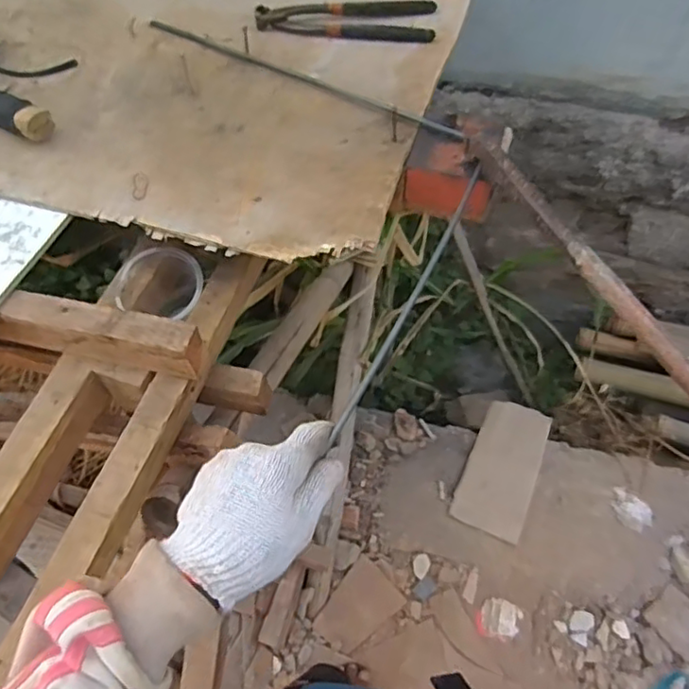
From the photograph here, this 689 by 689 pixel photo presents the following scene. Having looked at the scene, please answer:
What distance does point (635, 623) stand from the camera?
1.315m

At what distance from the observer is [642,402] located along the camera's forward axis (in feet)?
5.802

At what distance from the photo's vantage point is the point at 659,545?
1.373 meters

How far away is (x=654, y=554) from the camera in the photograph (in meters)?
1.364

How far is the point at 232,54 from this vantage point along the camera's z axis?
751 mm

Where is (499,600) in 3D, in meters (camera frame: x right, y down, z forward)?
(0.339, 0.561, 1.364)

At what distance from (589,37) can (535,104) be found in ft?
0.669

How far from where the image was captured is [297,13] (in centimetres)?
76.9

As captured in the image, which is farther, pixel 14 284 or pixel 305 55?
pixel 305 55

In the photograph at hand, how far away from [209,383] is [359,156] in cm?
29.3

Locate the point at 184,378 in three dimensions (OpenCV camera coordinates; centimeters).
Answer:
(-15.7, 3.3, 59.7)

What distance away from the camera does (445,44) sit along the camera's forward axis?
2.423ft

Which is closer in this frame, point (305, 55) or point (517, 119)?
point (305, 55)

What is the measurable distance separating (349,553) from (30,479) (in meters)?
1.003

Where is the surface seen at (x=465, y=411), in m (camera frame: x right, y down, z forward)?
(0.392, 0.218, 2.007)

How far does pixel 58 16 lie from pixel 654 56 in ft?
4.101

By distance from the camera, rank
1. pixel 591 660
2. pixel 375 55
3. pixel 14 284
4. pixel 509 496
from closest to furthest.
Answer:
pixel 14 284
pixel 375 55
pixel 591 660
pixel 509 496

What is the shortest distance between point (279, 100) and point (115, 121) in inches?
7.56

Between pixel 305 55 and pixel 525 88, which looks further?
pixel 525 88

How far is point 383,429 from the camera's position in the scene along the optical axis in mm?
1605

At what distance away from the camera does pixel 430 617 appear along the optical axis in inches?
53.38

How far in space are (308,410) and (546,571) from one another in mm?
665

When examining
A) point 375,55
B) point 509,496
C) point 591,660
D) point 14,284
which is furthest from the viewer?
point 509,496
